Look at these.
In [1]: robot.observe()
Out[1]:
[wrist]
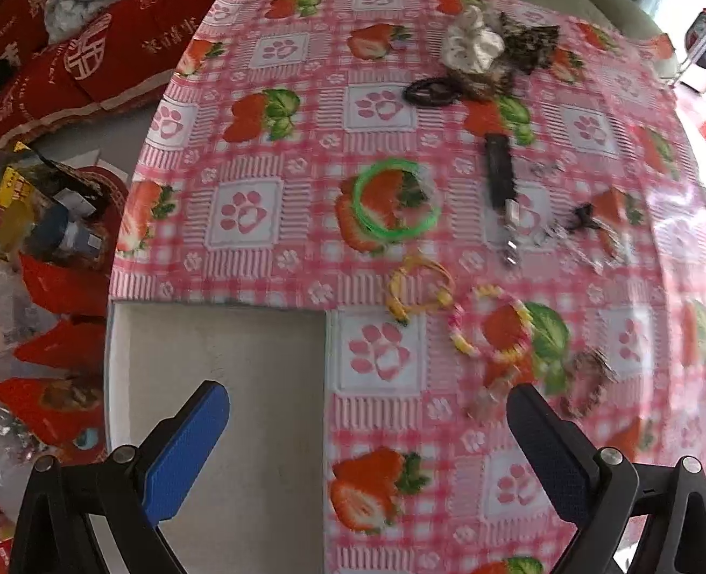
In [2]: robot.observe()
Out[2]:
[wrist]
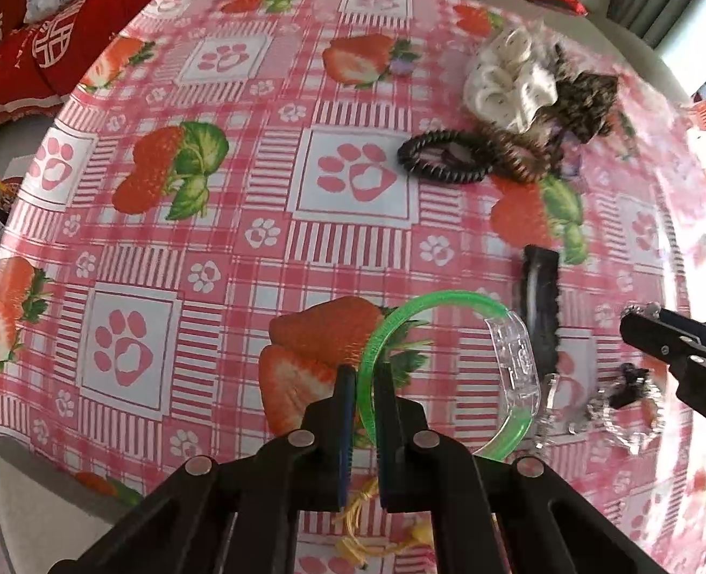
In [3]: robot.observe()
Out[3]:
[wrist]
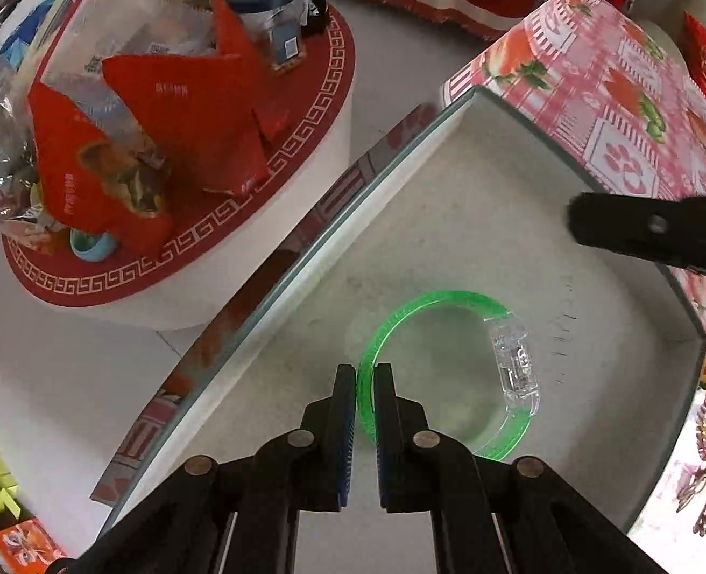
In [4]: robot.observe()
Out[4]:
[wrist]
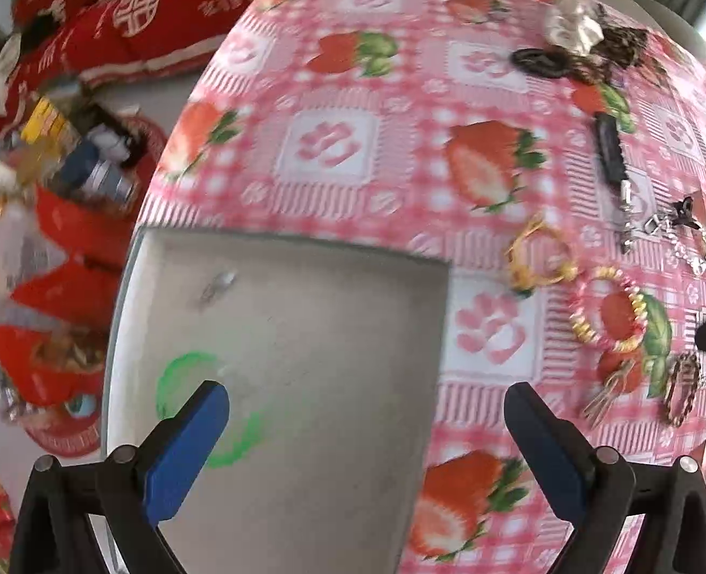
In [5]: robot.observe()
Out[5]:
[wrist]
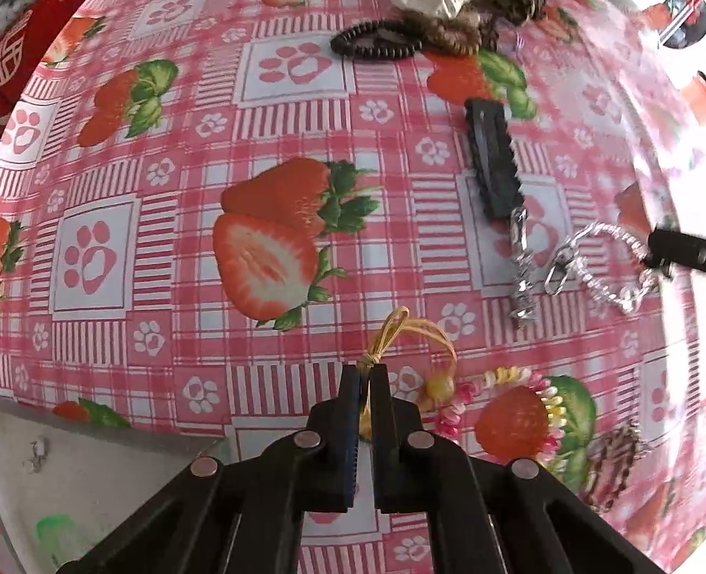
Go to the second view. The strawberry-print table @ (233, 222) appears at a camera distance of 18 centimeters.
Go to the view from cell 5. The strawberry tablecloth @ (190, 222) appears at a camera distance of 16 centimeters.
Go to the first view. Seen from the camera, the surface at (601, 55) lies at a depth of 32 centimeters.
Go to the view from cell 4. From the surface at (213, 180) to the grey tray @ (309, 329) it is 15 centimeters.
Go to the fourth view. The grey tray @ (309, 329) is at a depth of 20 centimeters.
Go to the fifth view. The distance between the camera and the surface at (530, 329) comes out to 16 centimeters.
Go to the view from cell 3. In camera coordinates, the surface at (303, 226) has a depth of 12 centimeters.
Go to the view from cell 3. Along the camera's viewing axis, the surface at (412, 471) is 7 centimeters out.
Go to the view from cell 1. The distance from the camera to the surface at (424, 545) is 22 centimeters.
